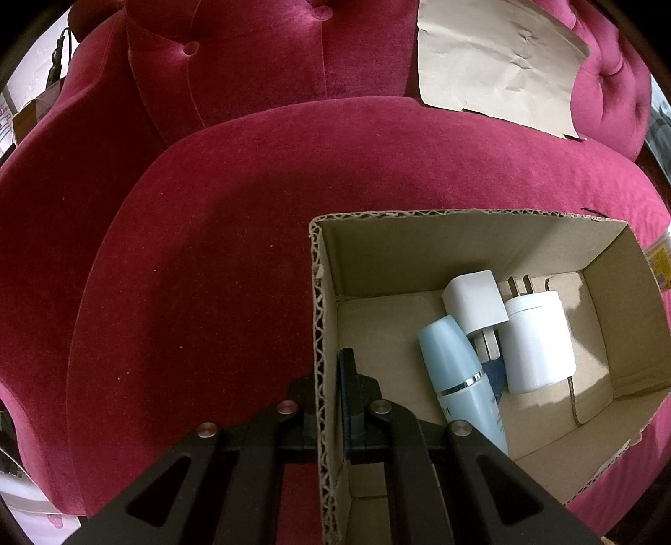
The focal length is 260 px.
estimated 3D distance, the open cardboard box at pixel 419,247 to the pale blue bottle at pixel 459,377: 0.061 meters.
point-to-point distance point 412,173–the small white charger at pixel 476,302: 0.126 meters.
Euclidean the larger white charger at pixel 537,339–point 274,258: 0.164 meters.
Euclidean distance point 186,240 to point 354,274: 0.147 meters.
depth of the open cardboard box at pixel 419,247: 0.104 meters.
